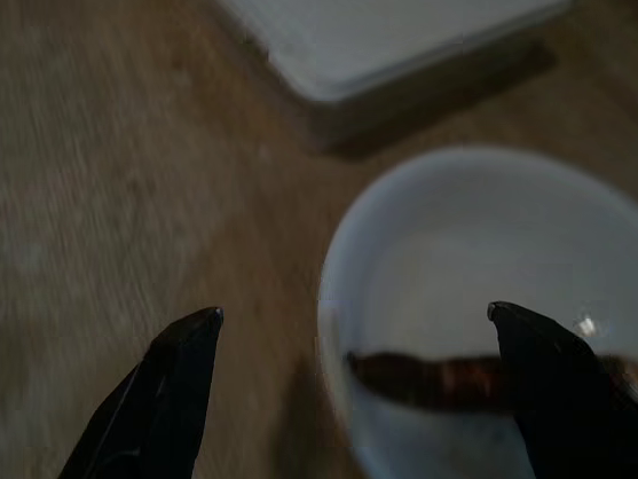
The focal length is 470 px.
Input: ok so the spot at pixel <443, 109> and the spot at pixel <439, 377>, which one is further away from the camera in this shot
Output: spot at pixel <443, 109>
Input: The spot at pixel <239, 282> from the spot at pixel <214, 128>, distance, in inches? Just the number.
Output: 3.5
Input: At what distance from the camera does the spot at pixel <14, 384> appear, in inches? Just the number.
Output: 6.5
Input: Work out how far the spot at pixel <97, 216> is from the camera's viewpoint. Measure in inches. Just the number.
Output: 8.0
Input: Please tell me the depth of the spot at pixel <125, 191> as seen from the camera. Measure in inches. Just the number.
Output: 8.4
